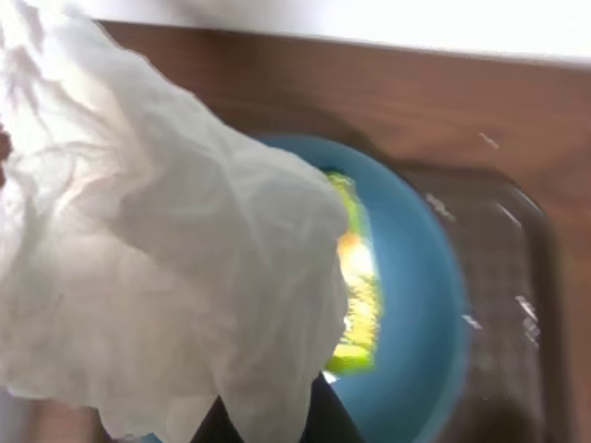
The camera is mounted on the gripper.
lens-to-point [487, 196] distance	0.377 m.
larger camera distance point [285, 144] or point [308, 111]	Point [308, 111].
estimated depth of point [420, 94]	0.388 m.
